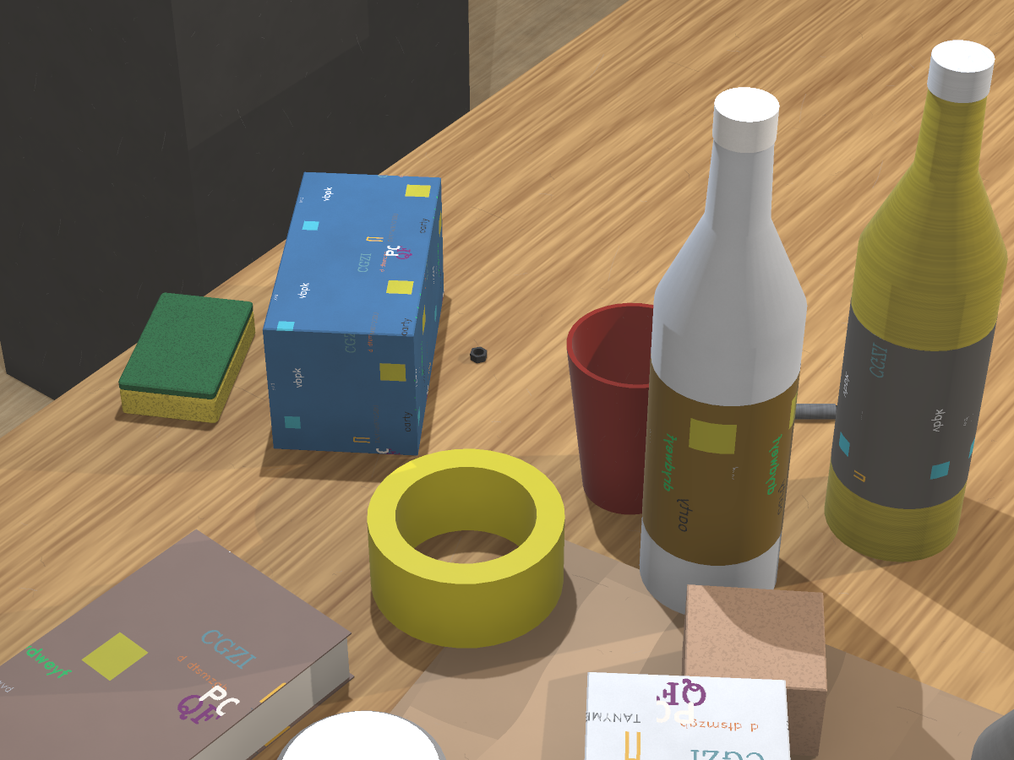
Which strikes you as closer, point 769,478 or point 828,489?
point 769,478

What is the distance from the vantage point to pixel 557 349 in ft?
4.365

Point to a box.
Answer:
[762,648]

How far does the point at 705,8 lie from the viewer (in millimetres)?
1659

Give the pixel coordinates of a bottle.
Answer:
(920, 331)

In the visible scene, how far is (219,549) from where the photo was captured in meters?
1.144

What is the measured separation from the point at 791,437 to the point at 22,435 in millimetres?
466

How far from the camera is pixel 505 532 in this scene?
47.03 inches

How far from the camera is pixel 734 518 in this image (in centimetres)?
110.2

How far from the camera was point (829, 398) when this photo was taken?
1293 mm

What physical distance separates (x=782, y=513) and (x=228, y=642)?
29.9 centimetres

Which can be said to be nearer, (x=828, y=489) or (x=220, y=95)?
(x=828, y=489)

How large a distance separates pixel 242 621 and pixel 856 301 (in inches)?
14.12

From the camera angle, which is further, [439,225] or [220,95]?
[220,95]

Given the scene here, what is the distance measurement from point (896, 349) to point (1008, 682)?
0.610 feet

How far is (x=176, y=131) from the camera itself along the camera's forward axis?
2.160m

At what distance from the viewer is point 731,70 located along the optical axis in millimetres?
1587

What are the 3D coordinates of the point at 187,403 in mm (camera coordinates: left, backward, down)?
(190, -1266, 14)

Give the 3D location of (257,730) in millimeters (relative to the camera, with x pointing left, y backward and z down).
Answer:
(125, -1070, 176)
